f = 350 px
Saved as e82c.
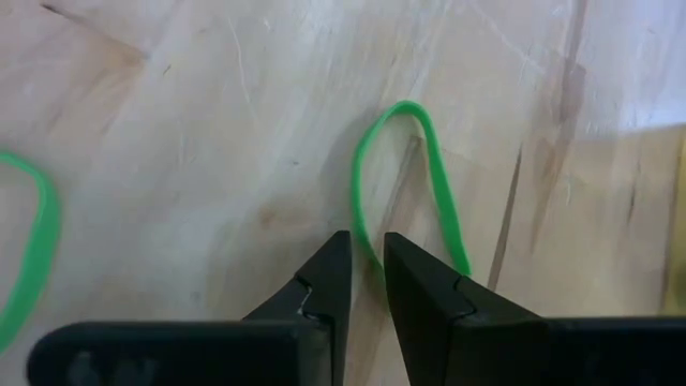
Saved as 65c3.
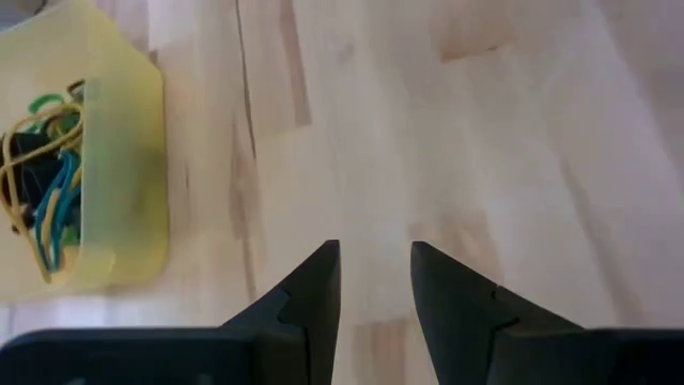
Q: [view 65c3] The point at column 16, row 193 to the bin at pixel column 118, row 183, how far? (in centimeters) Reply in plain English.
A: I'd say 9.6 cm.
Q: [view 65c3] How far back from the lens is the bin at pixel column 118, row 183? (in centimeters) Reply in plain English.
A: The camera is 20.7 cm from the bin at pixel column 118, row 183.
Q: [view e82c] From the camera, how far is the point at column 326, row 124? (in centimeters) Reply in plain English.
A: Estimated at 11.7 cm.
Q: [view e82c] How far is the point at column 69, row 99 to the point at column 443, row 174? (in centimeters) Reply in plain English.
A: My estimate is 11.9 cm.
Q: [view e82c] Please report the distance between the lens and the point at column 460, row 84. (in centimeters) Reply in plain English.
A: I'd estimate 13.3 cm.
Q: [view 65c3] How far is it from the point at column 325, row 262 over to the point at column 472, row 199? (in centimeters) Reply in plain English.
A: Somewhere around 12.7 cm.
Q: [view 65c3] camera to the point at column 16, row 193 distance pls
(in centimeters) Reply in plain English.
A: Approximately 23.8 cm.
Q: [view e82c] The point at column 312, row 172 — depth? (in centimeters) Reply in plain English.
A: It's about 11.3 cm away.
